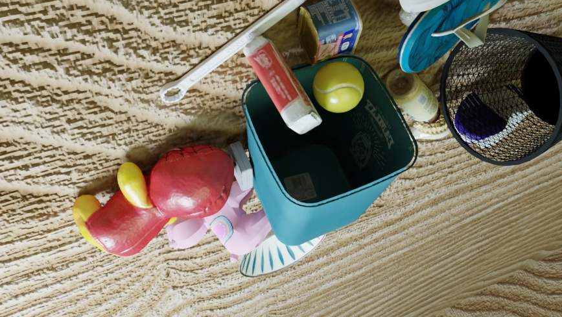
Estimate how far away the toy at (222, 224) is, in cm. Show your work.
Opposite edges: (169, 245), (252, 191)
True span ~ 15.4 cm
Span in pixels = sqrt((252 - 169)**2 + (245 - 191)**2) = 99 px
Focal length ~ 590 px
Depth = focal length * true span / span in pixels = 590 * 15.4 / 99 = 91.8 cm
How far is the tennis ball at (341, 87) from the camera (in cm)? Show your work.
Opposite edges: (338, 60), (338, 113)
True span ~ 6.6 cm
Span in pixels = 113 - 60 = 53 px
Depth = focal length * true span / span in pixels = 590 * 6.6 / 53 = 73.5 cm
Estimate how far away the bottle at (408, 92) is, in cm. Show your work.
Opposite edges: (389, 71), (434, 121)
True span ~ 11.2 cm
Span in pixels = sqrt((434 - 389)**2 + (121 - 71)**2) = 67 px
Depth = focal length * true span / span in pixels = 590 * 11.2 / 67 = 98.6 cm
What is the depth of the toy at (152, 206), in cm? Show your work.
Opposite edges: (80, 233), (230, 156)
True span ~ 23.0 cm
Span in pixels = sqrt((230 - 80)**2 + (233 - 156)**2) = 169 px
Depth = focal length * true span / span in pixels = 590 * 23.0 / 169 = 80.3 cm
